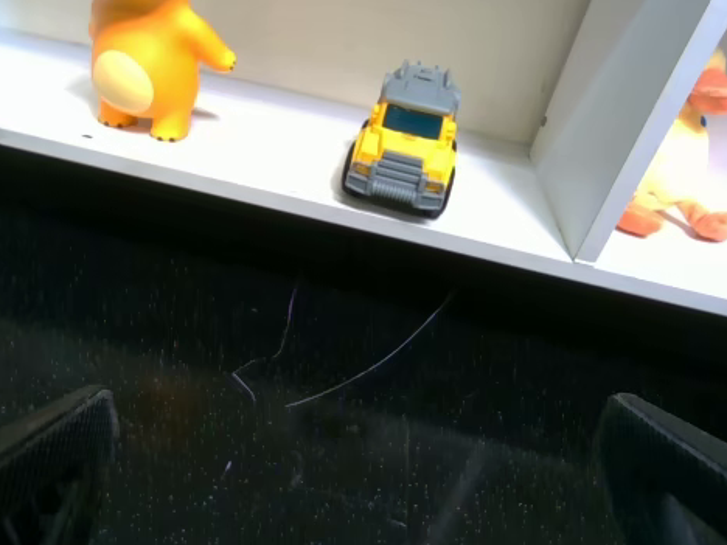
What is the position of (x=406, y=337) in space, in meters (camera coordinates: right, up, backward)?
(0.029, -0.046, -0.358)

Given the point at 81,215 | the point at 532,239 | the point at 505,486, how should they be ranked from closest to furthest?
the point at 505,486
the point at 532,239
the point at 81,215

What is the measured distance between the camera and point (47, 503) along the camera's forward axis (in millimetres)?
75

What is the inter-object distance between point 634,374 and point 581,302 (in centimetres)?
8.4

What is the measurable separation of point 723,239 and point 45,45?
1.851 ft

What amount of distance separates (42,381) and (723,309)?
386 mm

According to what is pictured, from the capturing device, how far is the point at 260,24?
425 millimetres

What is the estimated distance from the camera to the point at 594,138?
1.030ft

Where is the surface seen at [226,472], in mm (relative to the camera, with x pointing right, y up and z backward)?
(-69, -100, -246)

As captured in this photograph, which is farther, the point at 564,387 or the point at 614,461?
the point at 564,387

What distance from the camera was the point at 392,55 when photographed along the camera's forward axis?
1.401 feet

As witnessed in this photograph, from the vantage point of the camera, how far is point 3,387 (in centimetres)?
25.5

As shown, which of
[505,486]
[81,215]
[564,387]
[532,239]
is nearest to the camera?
[505,486]

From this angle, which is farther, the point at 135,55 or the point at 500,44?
the point at 500,44

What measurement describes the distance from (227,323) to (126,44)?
180 millimetres

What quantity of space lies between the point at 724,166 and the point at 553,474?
283mm

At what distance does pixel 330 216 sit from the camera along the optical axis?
0.301m

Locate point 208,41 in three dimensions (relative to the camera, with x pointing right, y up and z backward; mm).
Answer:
(-94, 140, -297)

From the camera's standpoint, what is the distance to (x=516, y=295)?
0.431 m

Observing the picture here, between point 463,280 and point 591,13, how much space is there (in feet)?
0.710

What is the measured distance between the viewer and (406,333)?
0.362 m

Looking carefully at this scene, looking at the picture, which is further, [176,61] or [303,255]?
[303,255]

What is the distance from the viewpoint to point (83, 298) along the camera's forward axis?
0.320m
